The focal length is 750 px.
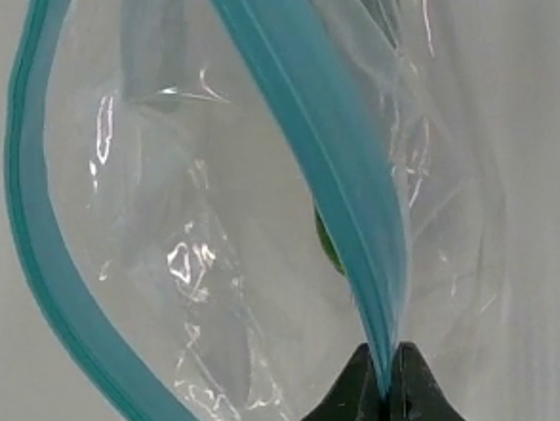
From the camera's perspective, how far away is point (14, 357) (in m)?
0.336

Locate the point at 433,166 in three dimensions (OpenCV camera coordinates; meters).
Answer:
(0.058, -0.017, 0.279)

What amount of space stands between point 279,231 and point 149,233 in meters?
0.058

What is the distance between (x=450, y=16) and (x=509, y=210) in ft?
0.259

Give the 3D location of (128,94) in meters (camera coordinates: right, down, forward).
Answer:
(-0.062, -0.048, 0.331)

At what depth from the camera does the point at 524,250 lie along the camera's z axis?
266 millimetres

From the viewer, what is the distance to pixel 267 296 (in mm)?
300

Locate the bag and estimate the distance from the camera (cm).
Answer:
[235,212], 30.9 cm

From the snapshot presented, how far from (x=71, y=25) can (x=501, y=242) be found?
208mm

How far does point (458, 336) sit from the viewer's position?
10.62 inches

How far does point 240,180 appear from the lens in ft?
1.016

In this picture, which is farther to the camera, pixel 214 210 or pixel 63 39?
pixel 63 39

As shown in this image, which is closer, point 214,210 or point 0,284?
point 214,210

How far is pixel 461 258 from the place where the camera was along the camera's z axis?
27.2cm

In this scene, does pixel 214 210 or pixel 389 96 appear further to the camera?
pixel 214 210

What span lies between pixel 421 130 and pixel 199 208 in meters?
0.097

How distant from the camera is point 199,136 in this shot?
12.52 inches

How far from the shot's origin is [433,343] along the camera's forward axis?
27.1 cm
